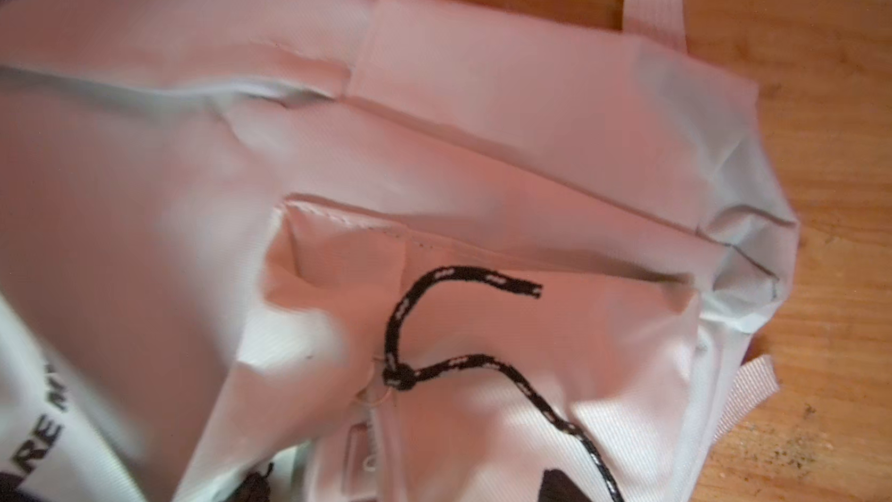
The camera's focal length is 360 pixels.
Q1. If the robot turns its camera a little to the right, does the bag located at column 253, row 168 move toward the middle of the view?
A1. no

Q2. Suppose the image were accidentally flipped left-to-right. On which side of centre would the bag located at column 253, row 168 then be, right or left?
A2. right

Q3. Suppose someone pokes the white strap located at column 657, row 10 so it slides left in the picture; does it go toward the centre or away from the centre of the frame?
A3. toward the centre

